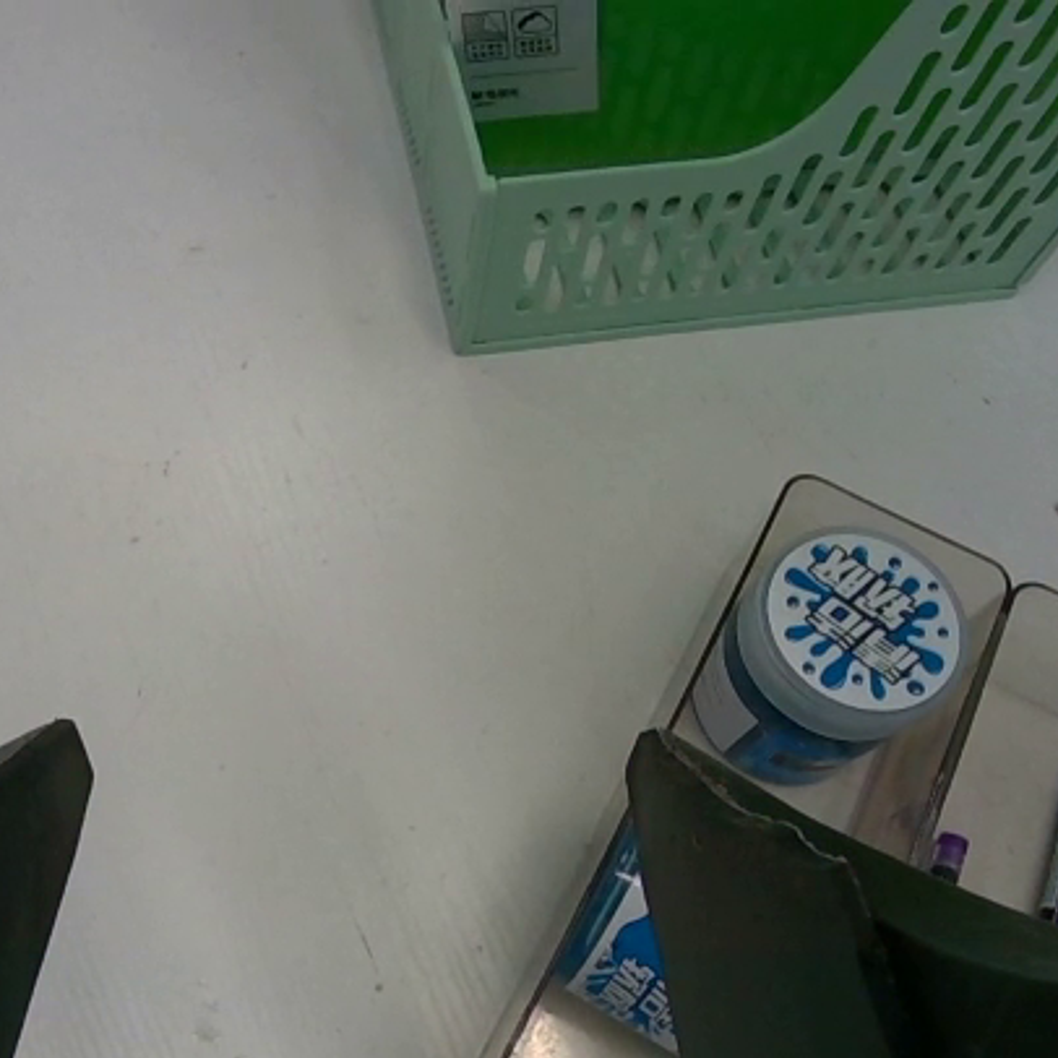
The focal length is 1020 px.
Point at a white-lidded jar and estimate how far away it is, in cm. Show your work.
Pixel: (843, 644)
Opposite edges: (707, 731), (941, 575)
Apparent size = √((941 - 707)² + (731 - 575)²) = 281 px
True size ≈ 8.8 cm
Depth = focal length × true size / apparent size = 1020 × 8.8 / 281 = 31.9 cm
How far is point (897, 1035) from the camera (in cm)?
7.3
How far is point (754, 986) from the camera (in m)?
0.101
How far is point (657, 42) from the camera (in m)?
0.406
